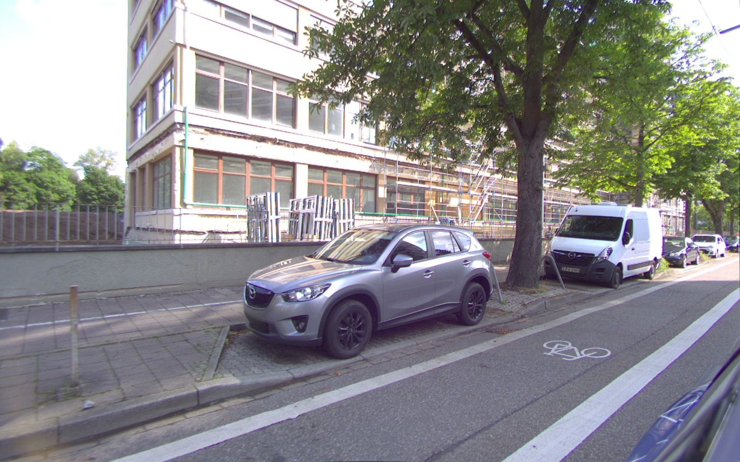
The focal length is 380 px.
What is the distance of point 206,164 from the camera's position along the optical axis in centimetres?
2003

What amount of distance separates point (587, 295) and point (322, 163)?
14.8m

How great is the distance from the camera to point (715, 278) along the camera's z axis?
1271cm

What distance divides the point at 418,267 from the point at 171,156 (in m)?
14.3

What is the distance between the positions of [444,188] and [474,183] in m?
5.96

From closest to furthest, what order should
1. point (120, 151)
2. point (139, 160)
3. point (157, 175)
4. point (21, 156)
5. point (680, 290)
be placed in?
point (680, 290)
point (157, 175)
point (139, 160)
point (120, 151)
point (21, 156)

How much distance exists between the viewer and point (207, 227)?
17.2 meters

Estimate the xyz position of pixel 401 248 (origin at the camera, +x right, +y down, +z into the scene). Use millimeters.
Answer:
(575, 332, 6036)

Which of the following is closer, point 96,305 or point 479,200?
point 96,305

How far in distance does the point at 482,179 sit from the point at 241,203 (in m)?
20.9

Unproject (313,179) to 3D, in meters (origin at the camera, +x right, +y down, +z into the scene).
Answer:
(-3.51, -3.05, 25.79)

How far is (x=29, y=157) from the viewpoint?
63880 millimetres

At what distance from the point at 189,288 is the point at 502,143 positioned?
9.33 m

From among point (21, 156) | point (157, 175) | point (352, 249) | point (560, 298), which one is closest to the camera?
point (352, 249)

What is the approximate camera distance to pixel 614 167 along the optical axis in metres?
16.6

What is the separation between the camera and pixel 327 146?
21.2m

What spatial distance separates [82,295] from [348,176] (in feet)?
59.7

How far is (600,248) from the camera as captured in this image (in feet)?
35.5

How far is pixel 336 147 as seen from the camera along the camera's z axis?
21.6 metres

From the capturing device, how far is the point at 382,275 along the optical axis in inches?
200

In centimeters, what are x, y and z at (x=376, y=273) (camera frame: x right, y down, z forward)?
(15, 60, 500)

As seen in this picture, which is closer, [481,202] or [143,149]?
[143,149]

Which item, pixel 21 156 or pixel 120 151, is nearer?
pixel 120 151
